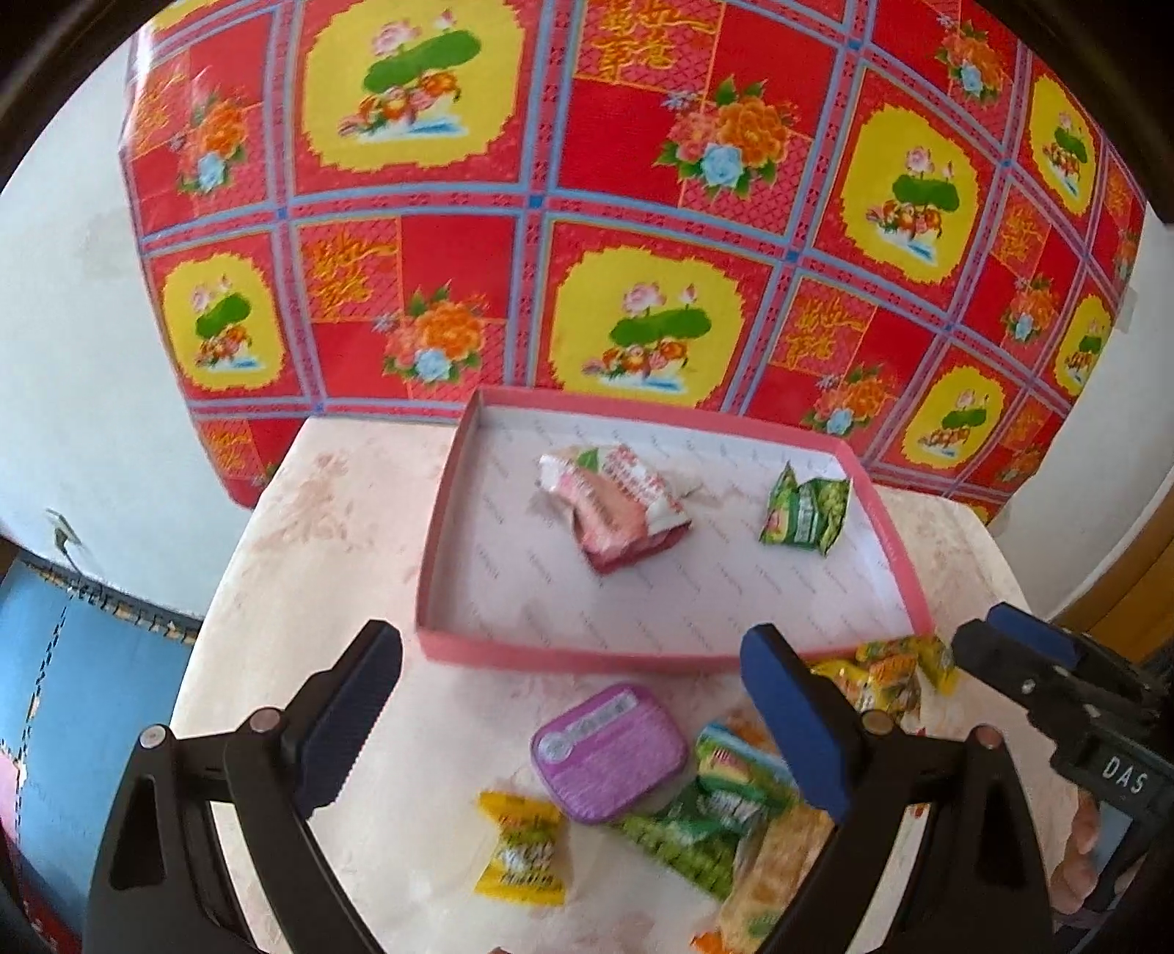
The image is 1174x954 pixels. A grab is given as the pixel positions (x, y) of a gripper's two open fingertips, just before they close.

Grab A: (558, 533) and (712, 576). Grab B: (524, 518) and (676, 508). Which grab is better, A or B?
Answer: B

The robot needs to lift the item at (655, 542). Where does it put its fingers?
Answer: [[562, 579], [699, 534]]

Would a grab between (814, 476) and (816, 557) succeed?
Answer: No

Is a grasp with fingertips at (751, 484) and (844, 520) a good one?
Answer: Yes

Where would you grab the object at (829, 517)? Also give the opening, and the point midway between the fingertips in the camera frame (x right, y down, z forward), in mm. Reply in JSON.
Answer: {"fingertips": [[749, 504], [845, 539]], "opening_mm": 77, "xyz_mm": [153, 15, 266]}

